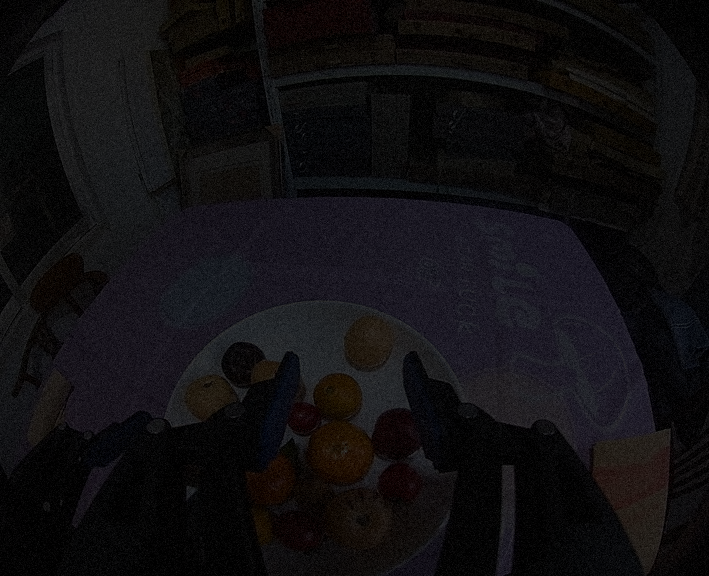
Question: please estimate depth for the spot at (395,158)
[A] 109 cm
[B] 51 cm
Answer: A

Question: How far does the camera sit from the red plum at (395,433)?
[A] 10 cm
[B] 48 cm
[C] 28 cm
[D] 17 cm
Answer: D

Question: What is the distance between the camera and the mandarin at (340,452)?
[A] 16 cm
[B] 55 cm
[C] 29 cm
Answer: A

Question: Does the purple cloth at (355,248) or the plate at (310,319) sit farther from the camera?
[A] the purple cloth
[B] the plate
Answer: A

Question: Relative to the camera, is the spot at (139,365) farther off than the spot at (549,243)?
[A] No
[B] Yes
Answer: A

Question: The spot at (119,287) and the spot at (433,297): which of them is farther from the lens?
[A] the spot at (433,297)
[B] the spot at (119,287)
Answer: B

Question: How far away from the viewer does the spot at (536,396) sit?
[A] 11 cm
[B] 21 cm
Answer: B

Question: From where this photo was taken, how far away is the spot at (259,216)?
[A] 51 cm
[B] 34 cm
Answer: A

